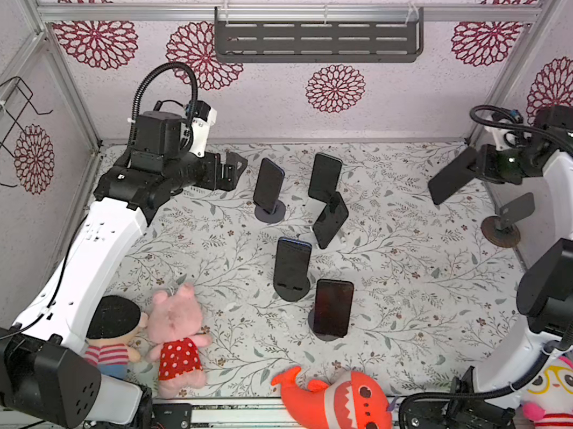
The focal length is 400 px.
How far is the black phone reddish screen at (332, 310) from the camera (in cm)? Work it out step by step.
Actual span ≈ 7.9 cm
Edges: (313, 306), (352, 314)
Apparent span = sqrt((352 - 313)^2 + (314 - 306)^2) = 40 px
Distance = focal length * actual span / apparent span = 400 * 7.9 / 40 = 79.0 cm
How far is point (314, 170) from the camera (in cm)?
101.4
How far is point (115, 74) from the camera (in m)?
1.10
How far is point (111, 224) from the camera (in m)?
0.49
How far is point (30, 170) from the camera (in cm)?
95.6
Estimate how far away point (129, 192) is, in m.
0.52
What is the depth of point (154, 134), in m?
0.56
